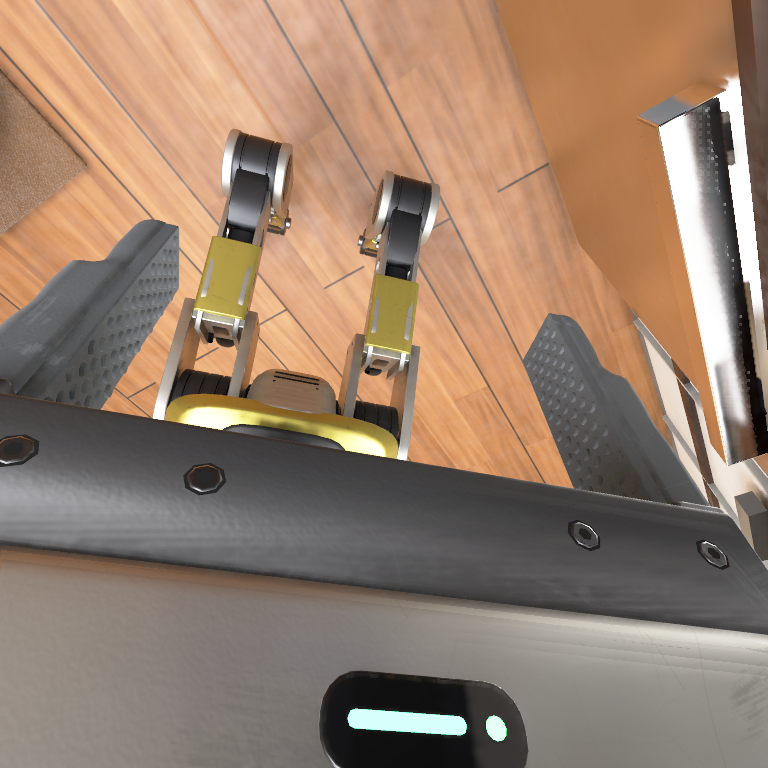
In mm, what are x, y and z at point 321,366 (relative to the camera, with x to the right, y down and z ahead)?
(-196, -55, 1543)

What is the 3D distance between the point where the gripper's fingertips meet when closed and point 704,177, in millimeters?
398

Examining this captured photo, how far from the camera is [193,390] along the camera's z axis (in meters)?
0.639

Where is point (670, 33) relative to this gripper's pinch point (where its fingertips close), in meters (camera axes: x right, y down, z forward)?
(0.242, -0.264, 0.255)

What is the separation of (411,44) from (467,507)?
1.202 m

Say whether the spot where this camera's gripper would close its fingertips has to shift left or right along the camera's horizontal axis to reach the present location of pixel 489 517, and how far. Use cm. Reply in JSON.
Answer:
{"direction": "right", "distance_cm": 1.9}

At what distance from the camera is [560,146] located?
978 mm

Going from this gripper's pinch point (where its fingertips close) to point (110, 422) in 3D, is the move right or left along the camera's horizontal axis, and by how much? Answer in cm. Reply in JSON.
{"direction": "left", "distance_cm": 2.9}

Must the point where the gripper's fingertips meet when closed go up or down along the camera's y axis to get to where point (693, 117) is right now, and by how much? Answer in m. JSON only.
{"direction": "up", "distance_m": 0.179}

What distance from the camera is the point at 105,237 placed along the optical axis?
1.269 metres

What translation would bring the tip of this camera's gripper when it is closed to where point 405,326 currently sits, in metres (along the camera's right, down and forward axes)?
(0.036, -0.059, 0.570)

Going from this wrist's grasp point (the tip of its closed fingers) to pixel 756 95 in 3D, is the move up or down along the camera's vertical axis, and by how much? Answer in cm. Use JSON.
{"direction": "up", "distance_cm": 16.2}

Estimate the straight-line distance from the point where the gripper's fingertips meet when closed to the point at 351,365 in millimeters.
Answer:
545

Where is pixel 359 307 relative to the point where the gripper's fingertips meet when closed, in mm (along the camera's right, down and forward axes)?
(-66, -194, 1262)

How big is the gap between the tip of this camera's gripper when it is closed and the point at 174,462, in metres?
0.100

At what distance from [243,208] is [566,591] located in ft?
2.449

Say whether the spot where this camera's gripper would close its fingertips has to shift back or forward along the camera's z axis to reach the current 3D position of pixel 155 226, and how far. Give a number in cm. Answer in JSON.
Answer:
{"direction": "back", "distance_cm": 2.1}

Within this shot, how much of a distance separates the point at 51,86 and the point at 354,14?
0.668m

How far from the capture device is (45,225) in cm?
124.6

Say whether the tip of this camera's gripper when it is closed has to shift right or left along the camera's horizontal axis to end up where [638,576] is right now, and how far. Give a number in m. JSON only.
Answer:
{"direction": "right", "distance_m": 0.038}
